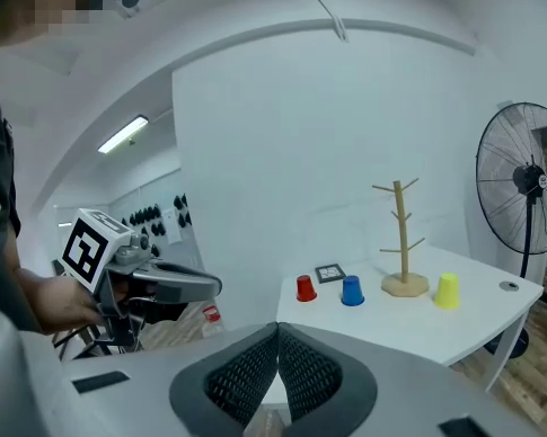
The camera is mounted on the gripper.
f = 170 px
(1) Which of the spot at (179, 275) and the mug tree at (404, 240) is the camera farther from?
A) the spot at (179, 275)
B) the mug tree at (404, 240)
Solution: B
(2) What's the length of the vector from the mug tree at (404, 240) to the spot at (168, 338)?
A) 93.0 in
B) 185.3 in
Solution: A
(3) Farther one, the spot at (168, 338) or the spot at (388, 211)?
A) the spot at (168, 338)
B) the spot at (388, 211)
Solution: A
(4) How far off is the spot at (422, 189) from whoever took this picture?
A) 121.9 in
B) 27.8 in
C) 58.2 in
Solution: B
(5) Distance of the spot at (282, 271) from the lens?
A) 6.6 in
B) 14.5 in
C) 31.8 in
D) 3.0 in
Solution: C
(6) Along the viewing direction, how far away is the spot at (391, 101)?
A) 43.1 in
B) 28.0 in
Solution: B
